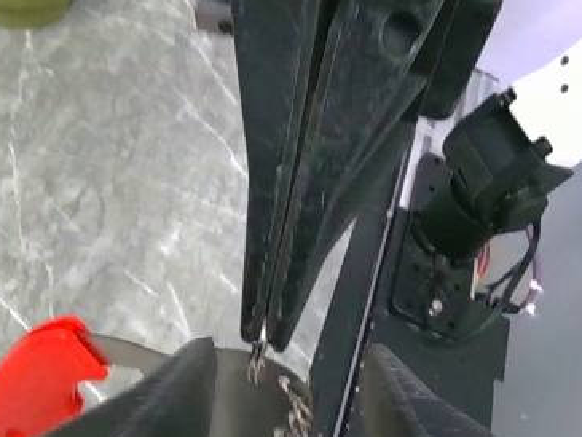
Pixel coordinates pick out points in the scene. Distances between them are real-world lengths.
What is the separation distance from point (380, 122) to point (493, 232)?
15.86 inches

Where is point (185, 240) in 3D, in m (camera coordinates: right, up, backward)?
(-0.078, -0.017, -0.472)

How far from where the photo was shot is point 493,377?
19.48 inches

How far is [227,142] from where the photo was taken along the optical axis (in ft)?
1.79

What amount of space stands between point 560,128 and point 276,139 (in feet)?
1.16

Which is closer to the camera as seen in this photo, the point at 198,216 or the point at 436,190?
the point at 198,216

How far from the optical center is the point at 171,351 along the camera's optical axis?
414mm

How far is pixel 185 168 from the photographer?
513 millimetres

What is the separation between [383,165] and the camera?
0.578ft

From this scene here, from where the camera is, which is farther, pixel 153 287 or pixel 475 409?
pixel 475 409

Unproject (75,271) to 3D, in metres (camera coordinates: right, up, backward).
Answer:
(-0.145, -0.037, -0.425)

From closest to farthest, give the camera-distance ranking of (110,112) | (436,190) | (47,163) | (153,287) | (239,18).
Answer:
1. (239,18)
2. (153,287)
3. (47,163)
4. (110,112)
5. (436,190)

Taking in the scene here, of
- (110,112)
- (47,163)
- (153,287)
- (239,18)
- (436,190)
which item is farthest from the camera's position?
(436,190)

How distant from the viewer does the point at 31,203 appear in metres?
0.44

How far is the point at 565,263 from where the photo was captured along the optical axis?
0.61m

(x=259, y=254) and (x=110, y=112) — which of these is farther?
(x=110, y=112)

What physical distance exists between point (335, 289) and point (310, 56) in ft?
1.26

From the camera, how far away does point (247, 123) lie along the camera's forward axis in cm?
13.2

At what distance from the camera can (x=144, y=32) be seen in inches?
23.27

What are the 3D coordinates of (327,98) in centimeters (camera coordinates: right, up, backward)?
(0.7, 2.4, -12.8)

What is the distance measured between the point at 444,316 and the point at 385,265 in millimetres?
65

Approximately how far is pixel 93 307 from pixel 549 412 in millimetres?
368

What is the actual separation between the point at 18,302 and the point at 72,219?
0.07 metres
